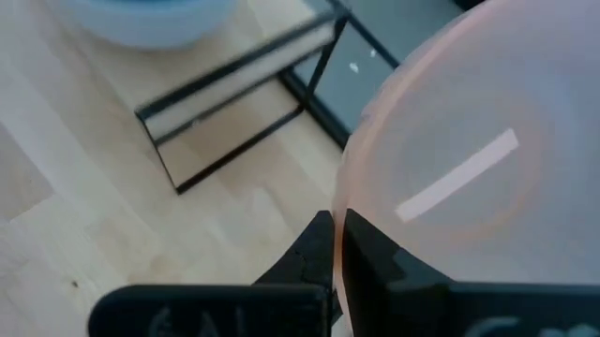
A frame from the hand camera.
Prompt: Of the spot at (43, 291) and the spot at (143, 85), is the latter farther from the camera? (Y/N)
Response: Y

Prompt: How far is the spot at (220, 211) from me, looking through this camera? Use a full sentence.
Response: Along the camera's viewing axis, the spot at (220, 211) is 0.351 m out.

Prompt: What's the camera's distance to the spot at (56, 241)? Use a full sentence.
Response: From the viewpoint of this photo, the spot at (56, 241) is 0.299 m away.

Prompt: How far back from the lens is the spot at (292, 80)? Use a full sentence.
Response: From the lens, the spot at (292, 80) is about 0.421 m away.

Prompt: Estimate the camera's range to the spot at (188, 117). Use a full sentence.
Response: The camera is separated from the spot at (188, 117) by 0.221 m.

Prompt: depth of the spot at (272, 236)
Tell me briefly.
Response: The depth at the spot at (272, 236) is 0.356 m.

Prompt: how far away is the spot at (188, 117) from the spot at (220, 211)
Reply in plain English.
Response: Straight-line distance, the spot at (220, 211) to the spot at (188, 117): 0.157 m.

